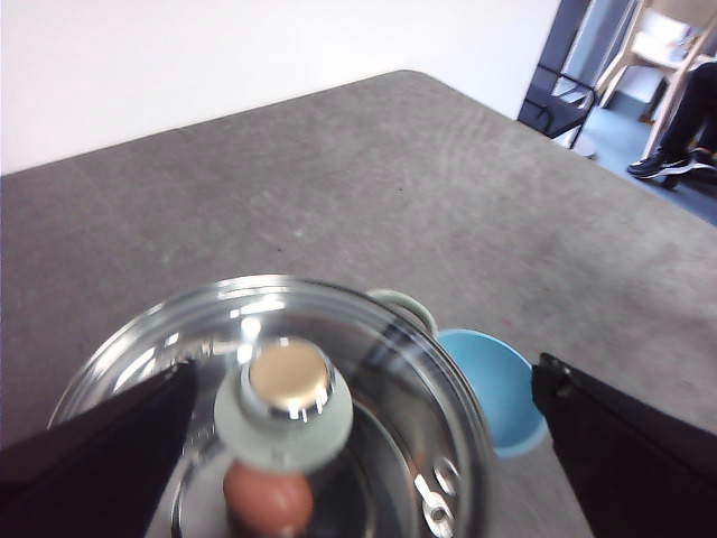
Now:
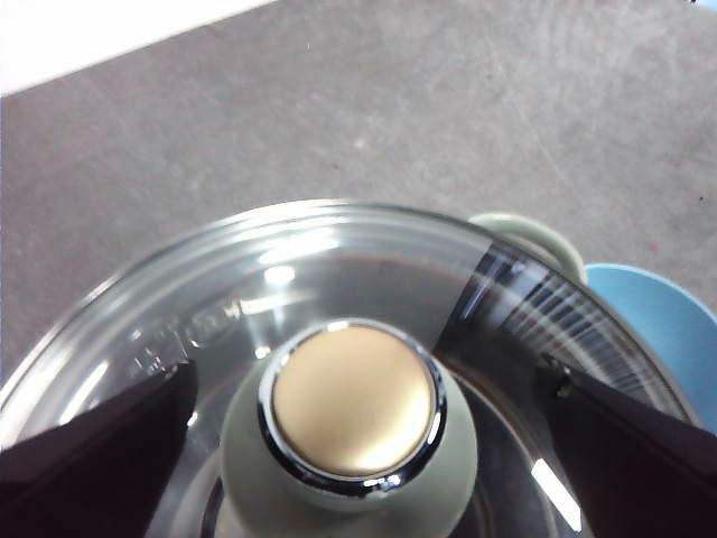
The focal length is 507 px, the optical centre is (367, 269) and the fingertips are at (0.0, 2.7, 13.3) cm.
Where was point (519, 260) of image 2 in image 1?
[395, 320]
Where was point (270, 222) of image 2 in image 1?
[238, 288]
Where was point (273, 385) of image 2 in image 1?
[249, 368]
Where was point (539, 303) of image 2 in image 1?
[403, 346]
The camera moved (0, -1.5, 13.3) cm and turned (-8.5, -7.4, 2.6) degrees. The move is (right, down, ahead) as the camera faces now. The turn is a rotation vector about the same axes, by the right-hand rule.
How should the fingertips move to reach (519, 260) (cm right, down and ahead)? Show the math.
Match in image 1: (395, 320)
Lens distortion: small
With the camera's turn undone = (395, 320) rotated by (8.5, 7.4, -2.6) degrees = (462, 242)
Parallax in x = 462 − 519 = -57 px
Pixels from centre = 462 − 367 = 95 px
Depth = (focal length × move right − pixels from centre × move ahead) ÷ parallax = (507 × 0 − 95 × 13.3) ÷ (-57) = (0 − 1263.5) ÷ (-57) = -1263.5 ÷ (-57) = 22.2 cm
Right of the camera = (x − centre x) × depth ÷ focal length = (519 − 367) × 22.2 ÷ 507 = 6.7 cm
Down from the camera = (y − centre y) × depth ÷ focal length = (260 − 269) × 22.2 ÷ 507 = -0.4 cm
From the fingertips = (right, down, depth) − fingertips = (6.7, -0.4, 22.2) − (0.0, 2.7, 13.3) = (6.7, -3.1, 8.9) cm
Between the fingers? no
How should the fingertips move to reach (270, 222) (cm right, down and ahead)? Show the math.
Match in image 1: (238, 288)
Lens distortion: small
With the camera's turn undone = (238, 288) rotated by (8.5, 7.4, -2.6) degrees = (305, 217)
Parallax in x = 305 − 270 = 35 px
Pixels from centre = 305 − 367 = -62 px
Depth = (focal length × move right − pixels from centre × move ahead) ÷ parallax = (507 × 0 − (-62) × 13.3) ÷ 35 = (0 − (-824.6)) ÷ 35 = 824.6 ÷ 35 = 23.6 cm
Right of the camera = (x − centre x) × depth ÷ focal length = (270 − 367) × 23.6 ÷ 507 = -4.5 cm
Down from the camera = (y − centre y) × depth ÷ focal length = (222 − 269) × 23.6 ÷ 507 = -2.2 cm
From the fingertips = (right, down, depth) − fingertips = (-4.5, -2.2, 23.6) − (0.0, 2.7, 13.3) = (-4.5, -4.9, 10.3) cm
Between the fingers? no
